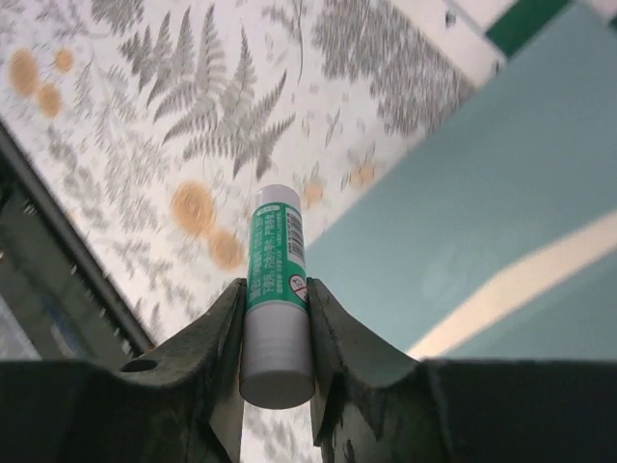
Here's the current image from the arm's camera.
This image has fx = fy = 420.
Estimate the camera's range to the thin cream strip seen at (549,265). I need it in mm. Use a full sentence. The camera sees the thin cream strip seen at (549,265) at a depth of 218 millimeters.
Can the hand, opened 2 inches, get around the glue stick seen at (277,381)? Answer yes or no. Yes.
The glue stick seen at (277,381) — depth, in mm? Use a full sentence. The estimated depth of the glue stick seen at (277,381) from the camera is 102 millimeters.
